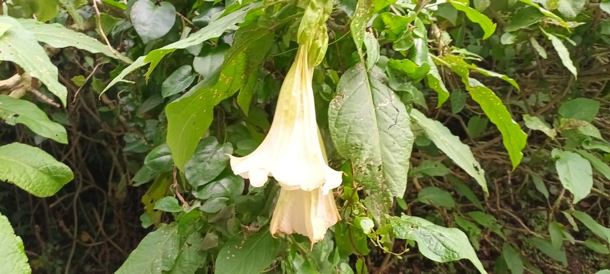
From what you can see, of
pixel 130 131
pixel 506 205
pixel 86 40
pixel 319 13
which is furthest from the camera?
pixel 506 205

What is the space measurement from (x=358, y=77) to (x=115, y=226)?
1.16 metres

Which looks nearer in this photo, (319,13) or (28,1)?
(319,13)

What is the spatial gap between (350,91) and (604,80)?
3.04 ft

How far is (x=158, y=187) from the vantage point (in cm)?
75

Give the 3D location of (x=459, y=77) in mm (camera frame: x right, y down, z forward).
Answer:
(401, -155, 1041)

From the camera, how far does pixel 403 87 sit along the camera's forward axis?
450 millimetres

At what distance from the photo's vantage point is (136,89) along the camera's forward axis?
0.89 meters

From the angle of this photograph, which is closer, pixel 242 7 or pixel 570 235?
pixel 242 7

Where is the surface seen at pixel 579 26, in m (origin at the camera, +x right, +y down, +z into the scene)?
(0.62, -0.25, 0.91)

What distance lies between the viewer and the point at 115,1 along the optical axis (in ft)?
2.36

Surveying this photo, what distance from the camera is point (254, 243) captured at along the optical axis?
498 millimetres

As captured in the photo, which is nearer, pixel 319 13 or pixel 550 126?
pixel 319 13

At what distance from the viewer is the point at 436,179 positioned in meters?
1.25

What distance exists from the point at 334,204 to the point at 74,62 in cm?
98

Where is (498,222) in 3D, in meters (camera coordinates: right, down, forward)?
(0.55, 0.24, 1.14)

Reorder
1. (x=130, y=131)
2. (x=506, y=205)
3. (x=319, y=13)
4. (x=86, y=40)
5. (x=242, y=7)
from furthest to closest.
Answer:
(x=506, y=205) → (x=130, y=131) → (x=86, y=40) → (x=242, y=7) → (x=319, y=13)

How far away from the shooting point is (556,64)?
109 centimetres

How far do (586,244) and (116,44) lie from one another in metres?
1.22

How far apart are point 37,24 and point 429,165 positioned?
0.83 meters

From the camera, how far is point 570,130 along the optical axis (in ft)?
2.82

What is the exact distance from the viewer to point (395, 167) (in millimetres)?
396

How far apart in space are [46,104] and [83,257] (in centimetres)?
60
